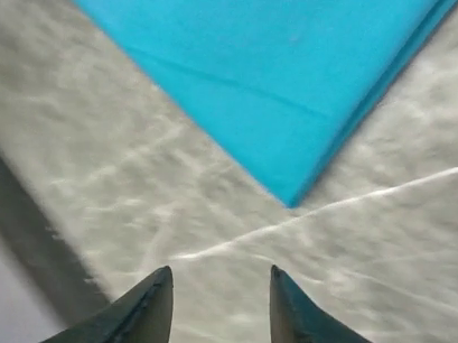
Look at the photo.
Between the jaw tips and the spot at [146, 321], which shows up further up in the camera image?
The jaw tips are further up in the camera image.

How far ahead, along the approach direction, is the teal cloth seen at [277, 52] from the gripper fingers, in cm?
The teal cloth seen at [277, 52] is 10.8 centimetres ahead.

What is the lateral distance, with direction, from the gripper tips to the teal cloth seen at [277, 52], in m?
0.024 metres right to line up with the teal cloth seen at [277, 52].

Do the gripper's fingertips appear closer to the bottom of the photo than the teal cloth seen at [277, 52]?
Yes.

